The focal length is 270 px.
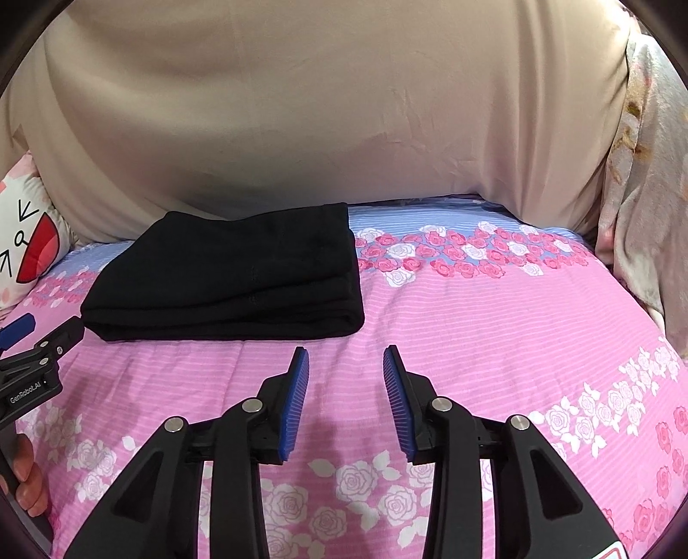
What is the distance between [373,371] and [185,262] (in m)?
0.20

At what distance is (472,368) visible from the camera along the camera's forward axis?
175 millimetres

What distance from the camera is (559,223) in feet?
1.19

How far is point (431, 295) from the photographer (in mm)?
250

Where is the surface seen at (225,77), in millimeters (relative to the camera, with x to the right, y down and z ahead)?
(-143, -249, 214)

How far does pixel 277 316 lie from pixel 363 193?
0.858 ft

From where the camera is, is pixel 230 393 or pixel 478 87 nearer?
pixel 230 393

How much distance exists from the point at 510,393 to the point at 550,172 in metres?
0.37

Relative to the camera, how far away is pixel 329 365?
0.618 ft

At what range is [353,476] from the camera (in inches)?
4.72

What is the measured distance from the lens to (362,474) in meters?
0.12

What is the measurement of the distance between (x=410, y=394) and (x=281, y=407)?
0.146 ft

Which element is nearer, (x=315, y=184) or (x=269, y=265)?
(x=269, y=265)

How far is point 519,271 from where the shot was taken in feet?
0.91

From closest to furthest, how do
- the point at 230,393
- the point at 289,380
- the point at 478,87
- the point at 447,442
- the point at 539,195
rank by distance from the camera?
1. the point at 447,442
2. the point at 289,380
3. the point at 230,393
4. the point at 478,87
5. the point at 539,195

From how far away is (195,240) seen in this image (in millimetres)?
256

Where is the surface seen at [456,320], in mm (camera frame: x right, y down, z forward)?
(97, 28, 220)

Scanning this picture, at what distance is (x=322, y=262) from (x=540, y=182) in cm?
38.7

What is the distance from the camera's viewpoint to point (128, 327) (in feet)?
0.62

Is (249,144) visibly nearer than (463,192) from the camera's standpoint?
Yes

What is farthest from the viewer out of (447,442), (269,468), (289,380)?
(269,468)

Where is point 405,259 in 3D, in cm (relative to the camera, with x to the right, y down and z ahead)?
(6.9, -3.3, 30.4)

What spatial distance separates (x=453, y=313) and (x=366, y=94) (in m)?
0.26
